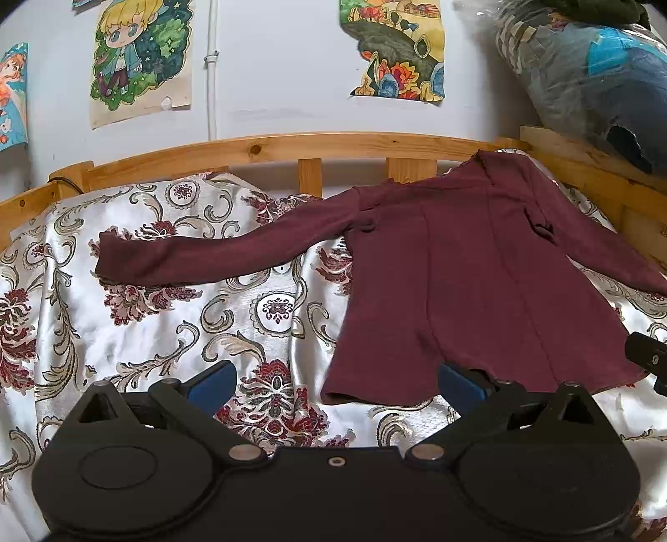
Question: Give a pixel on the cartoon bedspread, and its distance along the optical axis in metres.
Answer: I can't find the cartoon bedspread in this picture.

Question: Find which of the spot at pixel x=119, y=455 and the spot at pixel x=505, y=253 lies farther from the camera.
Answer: The spot at pixel x=505, y=253, it's more distant.

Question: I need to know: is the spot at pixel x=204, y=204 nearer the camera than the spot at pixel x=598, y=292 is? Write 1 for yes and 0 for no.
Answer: 0

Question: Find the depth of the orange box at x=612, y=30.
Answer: I can't tell, because I don't see any orange box.

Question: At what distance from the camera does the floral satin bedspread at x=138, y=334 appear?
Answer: That's 0.299 m.

